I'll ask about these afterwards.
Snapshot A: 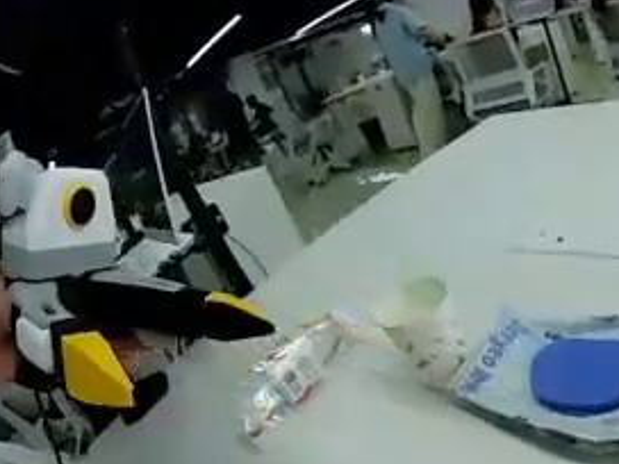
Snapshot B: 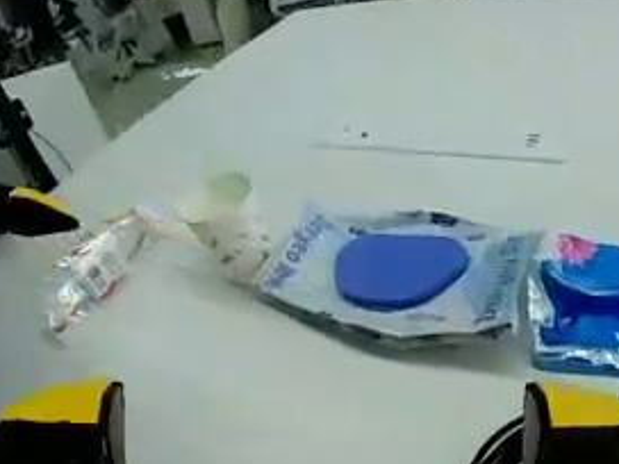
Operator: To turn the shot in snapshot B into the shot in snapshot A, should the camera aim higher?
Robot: Yes.
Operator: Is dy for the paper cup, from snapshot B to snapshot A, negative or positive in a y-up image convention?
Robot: Negative.
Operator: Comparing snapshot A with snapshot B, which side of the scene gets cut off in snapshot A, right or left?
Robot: Right.
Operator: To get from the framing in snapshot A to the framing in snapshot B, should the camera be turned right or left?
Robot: Right.
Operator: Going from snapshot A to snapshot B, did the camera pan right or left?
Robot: Right.
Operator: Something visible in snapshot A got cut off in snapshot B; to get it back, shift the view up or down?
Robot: Up.
